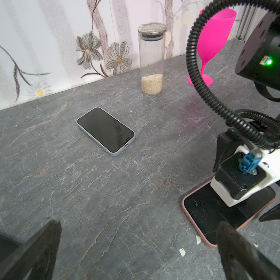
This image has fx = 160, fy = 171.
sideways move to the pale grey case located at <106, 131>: Left by 7.1 centimetres.
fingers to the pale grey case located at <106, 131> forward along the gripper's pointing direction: 27.4 centimetres.
